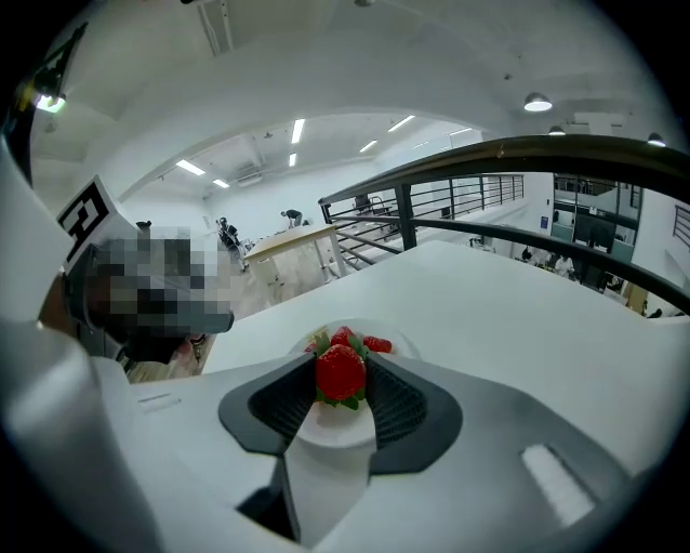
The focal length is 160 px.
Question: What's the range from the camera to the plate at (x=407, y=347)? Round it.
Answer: roughly 17 cm

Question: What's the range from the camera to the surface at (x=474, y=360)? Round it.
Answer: roughly 14 cm

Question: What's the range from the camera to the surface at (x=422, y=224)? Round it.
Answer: roughly 63 cm

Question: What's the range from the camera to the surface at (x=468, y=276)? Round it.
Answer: roughly 26 cm

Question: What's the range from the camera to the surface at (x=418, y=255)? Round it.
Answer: roughly 38 cm

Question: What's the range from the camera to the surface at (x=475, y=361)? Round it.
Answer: roughly 14 cm

